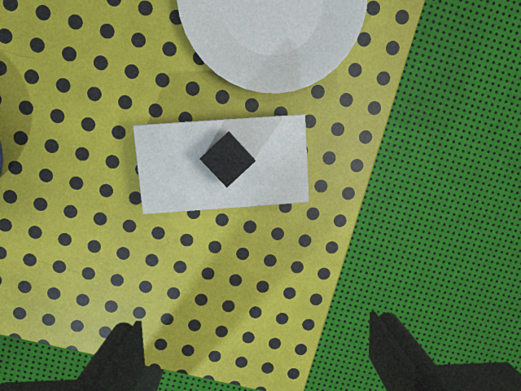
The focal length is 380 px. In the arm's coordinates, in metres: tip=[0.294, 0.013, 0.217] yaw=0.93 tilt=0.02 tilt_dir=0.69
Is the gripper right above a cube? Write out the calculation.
Cube: at (227, 159)
Spot straight below the gripper: (246, 195)
Offset right in the image ≈ -0.014 m
Offset up in the image ≈ 0.036 m
Image right, in the arm's axes = (cos(yaw), sin(yaw)) = (cos(0.93), sin(0.93)) = (0.598, 0.802)
Image up, in the arm's axes = (-sin(yaw), cos(yaw)) = (-0.802, 0.598)
Move = offset right * image right + offset up * image up = -0.014 * (0.598, 0.802) + 0.036 * (-0.802, 0.598) = (-0.037, 0.010) m
Target = tip + move = (0.294, 0.013) + (-0.037, 0.010) = (0.257, 0.023) m
Length of the move = sqrt((-0.037)^2 + 0.010^2) = 0.038 m
Lined up (within 0.02 m)? 0.038 >= 0.02, so no
